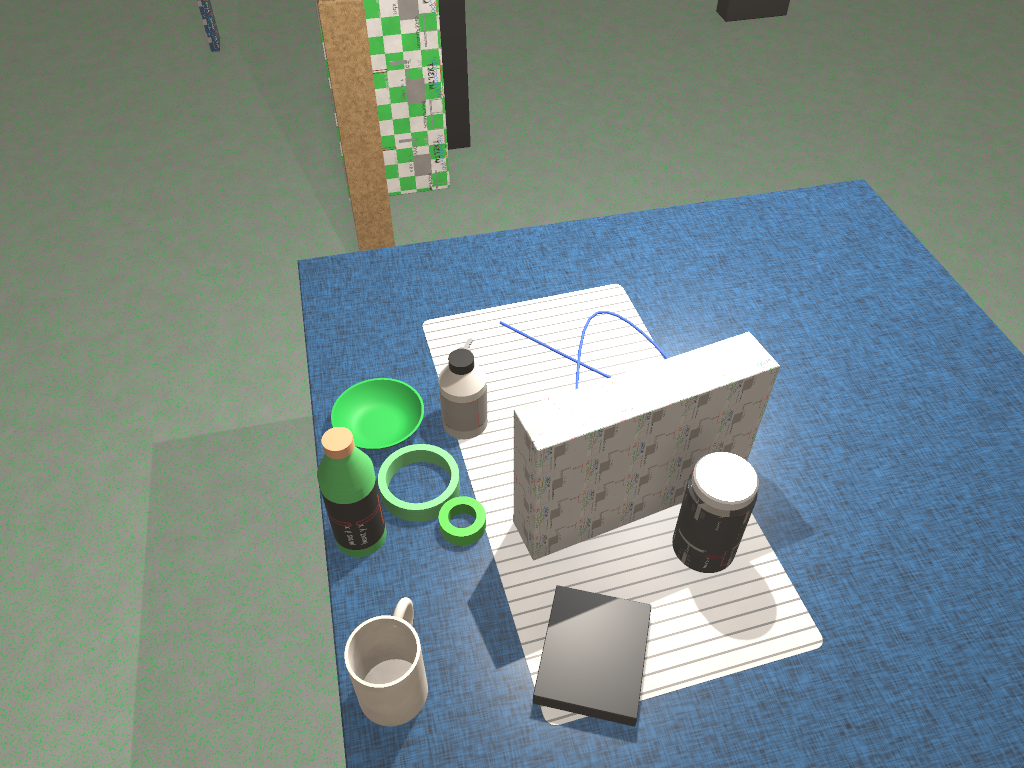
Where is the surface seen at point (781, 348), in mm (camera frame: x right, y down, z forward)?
(368, -49, 1133)

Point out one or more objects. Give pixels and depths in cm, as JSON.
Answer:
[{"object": "bottle", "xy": [463, 396], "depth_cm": 96.6}, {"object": "bowl", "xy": [379, 412], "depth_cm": 105.0}]

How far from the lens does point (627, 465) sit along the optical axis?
85.0 cm

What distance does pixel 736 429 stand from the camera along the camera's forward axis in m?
0.892

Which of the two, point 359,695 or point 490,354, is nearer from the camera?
point 359,695

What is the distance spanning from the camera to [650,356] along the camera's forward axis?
112.2 cm

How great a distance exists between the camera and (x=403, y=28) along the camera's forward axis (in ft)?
8.023

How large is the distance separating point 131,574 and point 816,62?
3240mm

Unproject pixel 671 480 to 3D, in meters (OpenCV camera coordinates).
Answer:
(0.176, 0.106, 0.912)

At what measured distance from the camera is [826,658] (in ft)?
2.746

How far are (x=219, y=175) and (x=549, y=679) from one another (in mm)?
2603

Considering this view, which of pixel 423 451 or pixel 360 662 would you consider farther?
pixel 423 451

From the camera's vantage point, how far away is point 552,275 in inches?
48.63

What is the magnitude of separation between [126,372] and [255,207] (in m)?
0.791

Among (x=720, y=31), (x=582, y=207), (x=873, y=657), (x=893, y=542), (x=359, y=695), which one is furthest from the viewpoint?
(x=720, y=31)

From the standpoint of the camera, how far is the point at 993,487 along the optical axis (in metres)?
0.978

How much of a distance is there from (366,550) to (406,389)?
0.742 ft

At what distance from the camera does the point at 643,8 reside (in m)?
3.859
